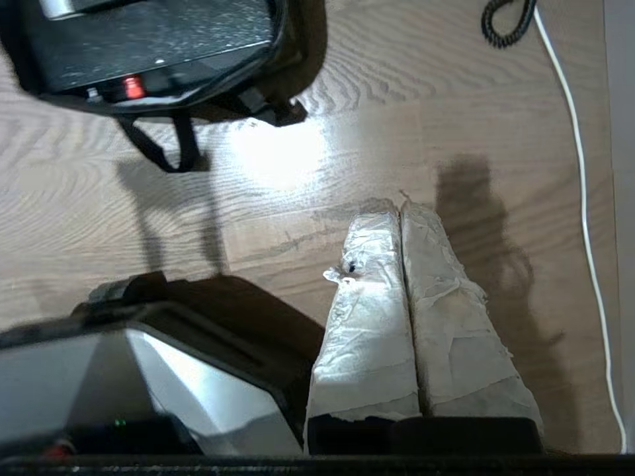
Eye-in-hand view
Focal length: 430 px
(1) Figure out whether pixel 282,448 or pixel 337,69 is nearer the camera. Reply in plain English.
Solution: Between pixel 337,69 and pixel 282,448, the one more in the foreground is pixel 282,448.
(2) Is pixel 561,260 nearer to the camera than pixel 134,411, or the other way round? Reply in plain English.
Solution: Between pixel 134,411 and pixel 561,260, the one that comes first in depth is pixel 134,411.
(3) distance from pixel 350,118 to pixel 583,199? Reply in plain English.
Solution: The distance from pixel 350,118 to pixel 583,199 is 38.2 centimetres.
(4) If I drew a straight line from pixel 547,356 to pixel 282,448, how long would it be? Reply in plain English.
Solution: The real-world distance between pixel 547,356 and pixel 282,448 is approximately 48.4 centimetres.
(5) Along the viewing direction, how far away is pixel 350,118? Reply in plain English.
Solution: The camera is separated from pixel 350,118 by 62.9 centimetres.
(6) From pixel 337,69, how far is pixel 134,411? Reply in plain English.
Solution: The estimated distance from pixel 134,411 to pixel 337,69 is 50.0 centimetres.
(7) How far back from the lens is pixel 547,356? Reply in plain English.
Solution: The distance from the camera to pixel 547,356 is 68.3 centimetres.
